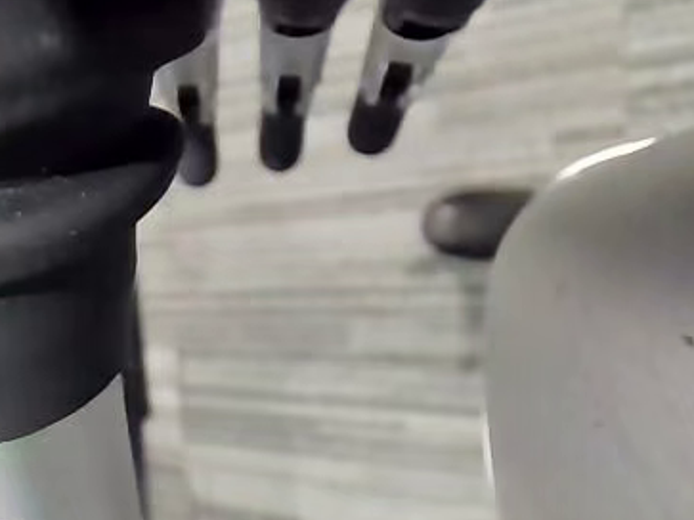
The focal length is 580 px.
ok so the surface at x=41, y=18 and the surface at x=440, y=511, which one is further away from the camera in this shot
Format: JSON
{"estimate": "surface at x=440, y=511"}
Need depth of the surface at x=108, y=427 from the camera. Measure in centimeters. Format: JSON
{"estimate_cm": 8.3}
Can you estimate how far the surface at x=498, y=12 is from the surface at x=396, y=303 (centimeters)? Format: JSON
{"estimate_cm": 29.1}
